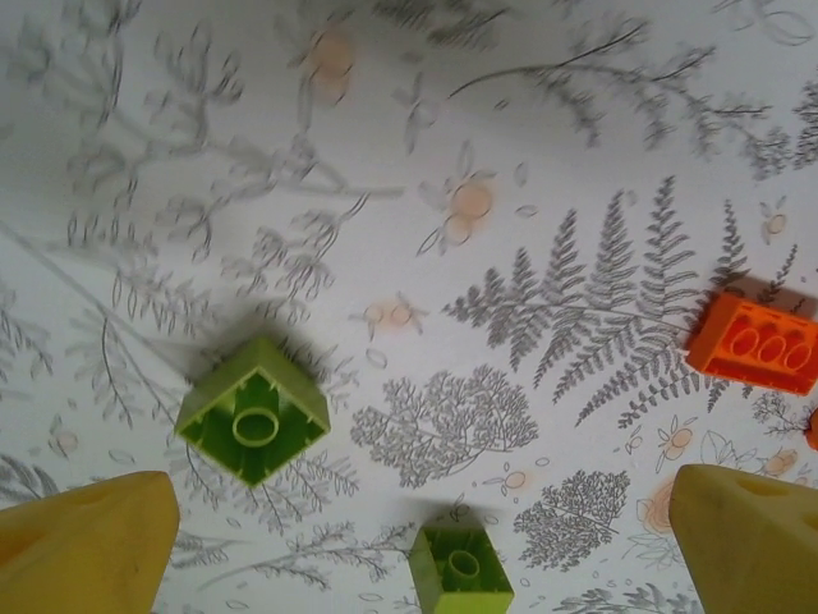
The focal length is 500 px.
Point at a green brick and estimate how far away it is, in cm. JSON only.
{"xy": [257, 412], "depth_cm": 14.5}
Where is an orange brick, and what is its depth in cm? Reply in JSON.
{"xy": [754, 344], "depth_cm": 19.5}
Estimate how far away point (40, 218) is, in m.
0.13
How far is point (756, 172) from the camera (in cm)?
17.8
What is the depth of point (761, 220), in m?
0.19
